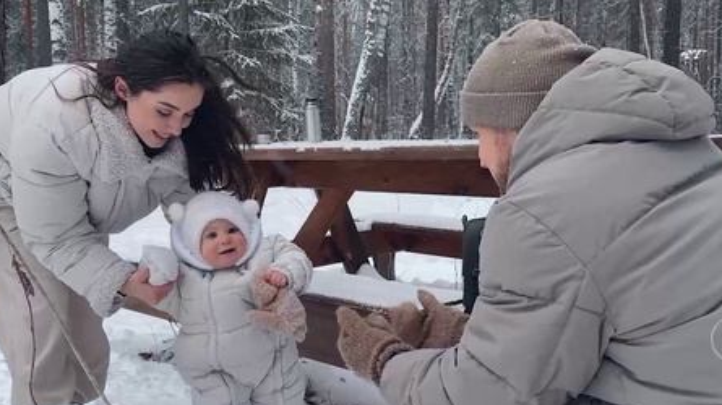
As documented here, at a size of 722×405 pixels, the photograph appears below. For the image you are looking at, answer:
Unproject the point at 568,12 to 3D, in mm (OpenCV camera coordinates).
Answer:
(8626, -7923, 30118)

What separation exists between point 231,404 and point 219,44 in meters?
13.5

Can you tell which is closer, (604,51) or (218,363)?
(604,51)

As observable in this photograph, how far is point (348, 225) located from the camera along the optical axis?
4576mm

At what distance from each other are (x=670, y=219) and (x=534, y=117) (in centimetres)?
33

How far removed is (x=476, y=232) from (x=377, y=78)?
26.4 m

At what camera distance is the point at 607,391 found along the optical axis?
1.37 m

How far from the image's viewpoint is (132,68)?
2.25m

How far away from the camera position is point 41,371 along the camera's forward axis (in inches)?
100

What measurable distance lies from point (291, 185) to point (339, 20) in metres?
25.8

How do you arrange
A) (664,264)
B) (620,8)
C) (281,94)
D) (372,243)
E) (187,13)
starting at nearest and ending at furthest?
(664,264) → (372,243) → (187,13) → (281,94) → (620,8)

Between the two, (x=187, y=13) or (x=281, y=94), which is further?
(x=281, y=94)

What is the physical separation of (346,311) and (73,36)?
2360cm

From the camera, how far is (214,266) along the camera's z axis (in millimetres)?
2498

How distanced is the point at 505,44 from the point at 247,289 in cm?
130

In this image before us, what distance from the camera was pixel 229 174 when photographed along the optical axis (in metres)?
2.65

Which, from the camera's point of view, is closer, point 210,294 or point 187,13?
point 210,294

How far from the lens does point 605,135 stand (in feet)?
4.43

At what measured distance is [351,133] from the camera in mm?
16804

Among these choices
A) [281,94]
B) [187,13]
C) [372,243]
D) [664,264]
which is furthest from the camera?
[281,94]

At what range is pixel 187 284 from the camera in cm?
252

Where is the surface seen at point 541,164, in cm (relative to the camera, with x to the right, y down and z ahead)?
(35, -7, 139)

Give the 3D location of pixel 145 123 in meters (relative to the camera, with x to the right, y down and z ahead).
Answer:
(-0.69, -0.25, 2.28)
